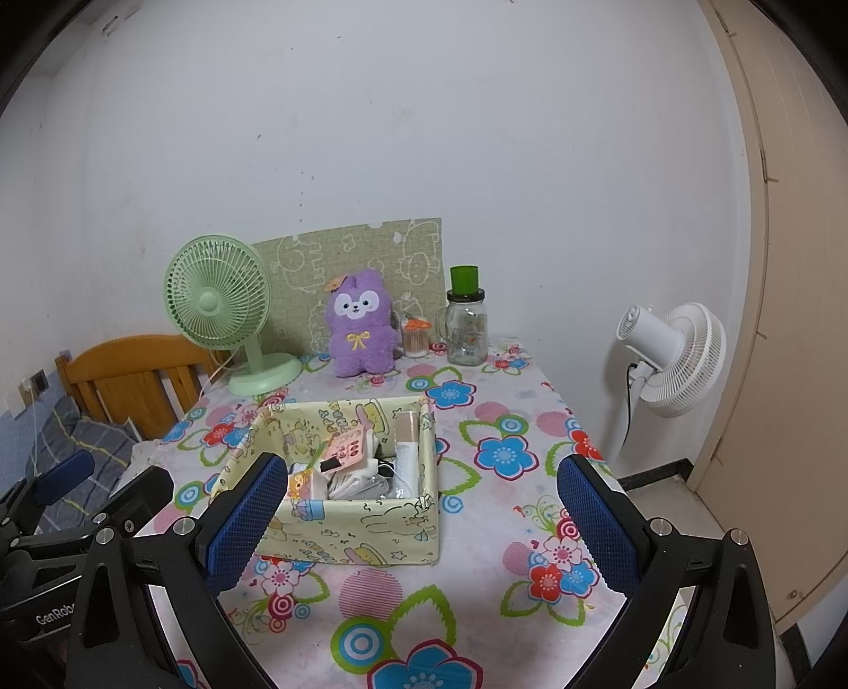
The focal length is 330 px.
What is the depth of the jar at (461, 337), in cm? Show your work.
Physical size ~ 13.6 cm
Endpoints: (460, 293), (463, 365)
Apparent size = sqrt((463 - 460)**2 + (365 - 293)**2) = 72 px
Distance = focal length * physical size / apparent size = 330 * 13.6 / 72 = 62.3 cm
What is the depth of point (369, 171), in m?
0.590
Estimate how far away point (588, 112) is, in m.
0.521
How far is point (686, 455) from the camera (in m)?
1.012
